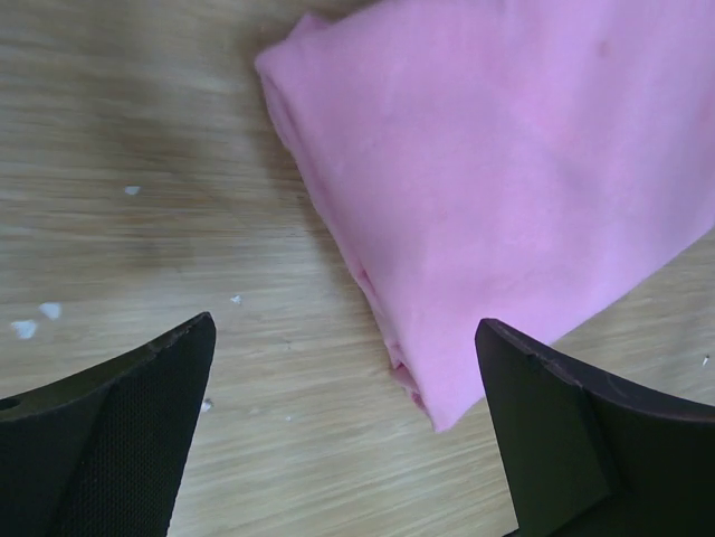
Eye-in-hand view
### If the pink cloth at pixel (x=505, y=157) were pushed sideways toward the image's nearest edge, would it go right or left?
right

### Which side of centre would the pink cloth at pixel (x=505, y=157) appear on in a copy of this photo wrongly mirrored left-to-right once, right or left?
left

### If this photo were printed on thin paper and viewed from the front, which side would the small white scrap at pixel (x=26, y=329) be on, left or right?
left

